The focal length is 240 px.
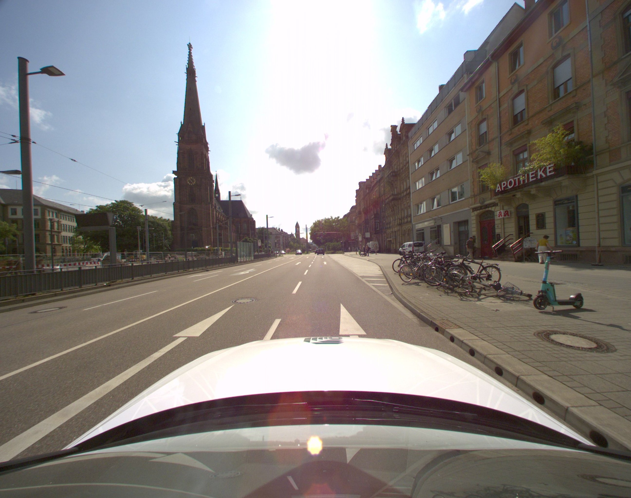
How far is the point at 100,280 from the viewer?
1130cm

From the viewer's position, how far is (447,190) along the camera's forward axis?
25.2m

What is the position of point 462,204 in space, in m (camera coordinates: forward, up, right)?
(22.58, 4.11, 13.63)

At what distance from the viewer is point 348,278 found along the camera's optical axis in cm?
1200

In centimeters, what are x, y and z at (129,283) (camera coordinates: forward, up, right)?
(1282, -191, -1032)

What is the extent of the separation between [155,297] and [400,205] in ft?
122

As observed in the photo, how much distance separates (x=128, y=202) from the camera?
7616cm

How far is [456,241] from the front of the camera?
24.2 metres

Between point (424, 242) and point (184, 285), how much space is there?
2842 cm

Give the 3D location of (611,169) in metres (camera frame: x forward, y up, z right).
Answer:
(10.90, 3.58, 13.45)

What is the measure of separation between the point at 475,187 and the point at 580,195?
27.3 feet

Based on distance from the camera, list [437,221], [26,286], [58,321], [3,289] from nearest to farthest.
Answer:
[58,321]
[3,289]
[26,286]
[437,221]

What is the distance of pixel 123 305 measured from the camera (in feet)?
23.7

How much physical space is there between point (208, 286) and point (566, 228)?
19.7 metres

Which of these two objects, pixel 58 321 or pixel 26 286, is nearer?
pixel 58 321

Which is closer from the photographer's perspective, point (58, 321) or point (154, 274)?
point (58, 321)

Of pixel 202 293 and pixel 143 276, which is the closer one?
pixel 202 293

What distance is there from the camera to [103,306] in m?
7.25

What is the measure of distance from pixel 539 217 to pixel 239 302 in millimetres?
18092

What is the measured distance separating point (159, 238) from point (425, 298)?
8842 centimetres

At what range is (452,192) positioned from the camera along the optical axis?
2502 cm

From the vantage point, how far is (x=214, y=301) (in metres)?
6.95

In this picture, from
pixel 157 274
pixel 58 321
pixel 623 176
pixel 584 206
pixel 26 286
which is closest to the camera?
pixel 58 321
